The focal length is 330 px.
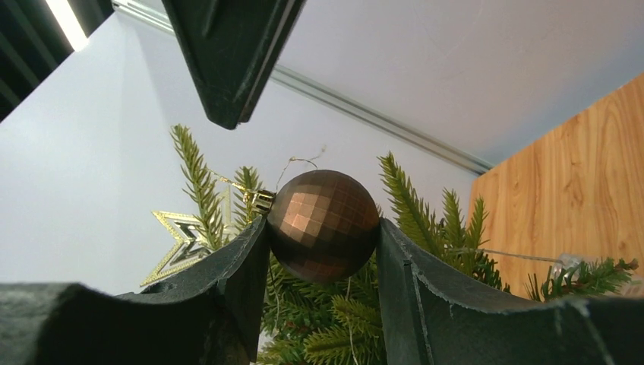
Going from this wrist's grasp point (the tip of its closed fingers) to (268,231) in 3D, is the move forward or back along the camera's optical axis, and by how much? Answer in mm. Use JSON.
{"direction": "back", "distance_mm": 20}

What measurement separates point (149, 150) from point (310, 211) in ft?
2.03

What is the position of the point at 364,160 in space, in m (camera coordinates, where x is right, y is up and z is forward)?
(0.085, 0.059, 0.758)

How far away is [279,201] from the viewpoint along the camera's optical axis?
13.0 cm

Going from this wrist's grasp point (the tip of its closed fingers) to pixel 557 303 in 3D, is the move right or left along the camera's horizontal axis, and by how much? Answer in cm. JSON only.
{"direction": "right", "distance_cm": 2.9}

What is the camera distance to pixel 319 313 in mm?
181

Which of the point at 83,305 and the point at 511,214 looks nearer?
the point at 83,305

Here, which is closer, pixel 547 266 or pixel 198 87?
pixel 198 87

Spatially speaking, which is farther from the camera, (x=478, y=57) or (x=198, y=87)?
(x=478, y=57)

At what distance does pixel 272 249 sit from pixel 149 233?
54.0 centimetres

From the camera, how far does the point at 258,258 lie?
0.11 m

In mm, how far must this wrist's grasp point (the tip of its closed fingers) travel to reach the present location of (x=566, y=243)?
477

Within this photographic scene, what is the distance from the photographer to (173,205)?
60.7cm

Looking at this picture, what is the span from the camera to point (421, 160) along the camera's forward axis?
79.6 cm

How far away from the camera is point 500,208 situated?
655 mm

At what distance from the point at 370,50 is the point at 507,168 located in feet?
1.24

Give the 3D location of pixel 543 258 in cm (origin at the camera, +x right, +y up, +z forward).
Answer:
(30.8, -10.5, 46.5)

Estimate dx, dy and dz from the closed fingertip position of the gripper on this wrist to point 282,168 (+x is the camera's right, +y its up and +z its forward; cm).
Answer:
(-9.6, 5.4, 54.9)

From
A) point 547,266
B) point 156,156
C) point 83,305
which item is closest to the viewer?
point 83,305

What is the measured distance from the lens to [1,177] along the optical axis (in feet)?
1.81

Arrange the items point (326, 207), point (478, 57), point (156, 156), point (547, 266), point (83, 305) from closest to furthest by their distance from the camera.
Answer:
1. point (83, 305)
2. point (326, 207)
3. point (547, 266)
4. point (478, 57)
5. point (156, 156)

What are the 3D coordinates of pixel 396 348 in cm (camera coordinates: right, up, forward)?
(2.2, -5.3, 10.5)

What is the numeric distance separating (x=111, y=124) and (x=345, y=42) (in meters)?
0.49

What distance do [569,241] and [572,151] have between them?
0.16 m

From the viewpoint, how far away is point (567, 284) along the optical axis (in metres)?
0.20

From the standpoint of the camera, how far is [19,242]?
0.53 meters

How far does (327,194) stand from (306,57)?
2.174 feet
